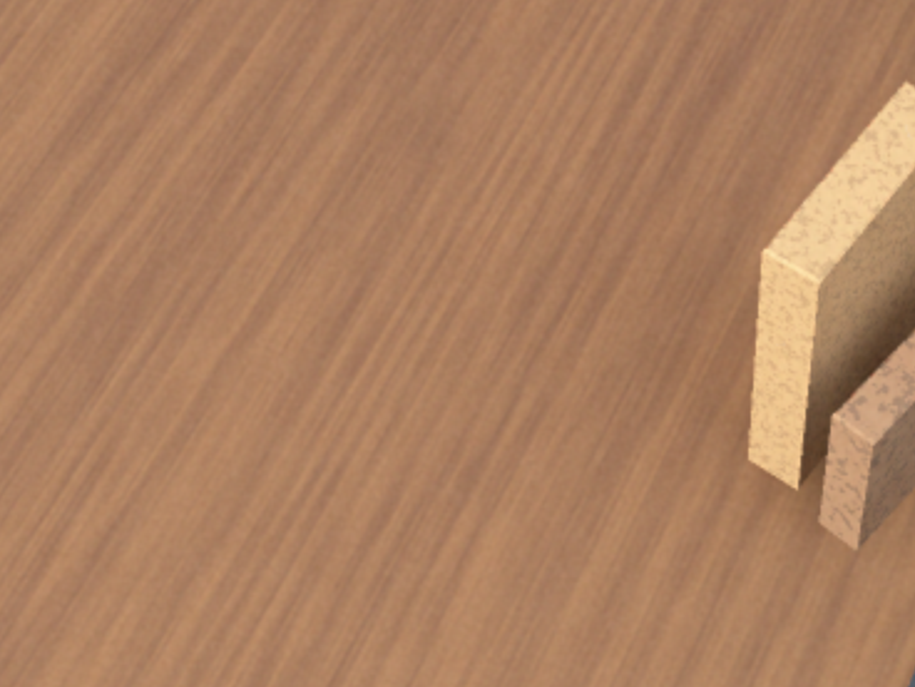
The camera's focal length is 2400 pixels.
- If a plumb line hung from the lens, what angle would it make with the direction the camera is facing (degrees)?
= 32
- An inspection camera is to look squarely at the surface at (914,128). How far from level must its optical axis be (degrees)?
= 90
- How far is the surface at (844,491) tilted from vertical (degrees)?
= 0
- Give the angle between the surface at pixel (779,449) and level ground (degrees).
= 90
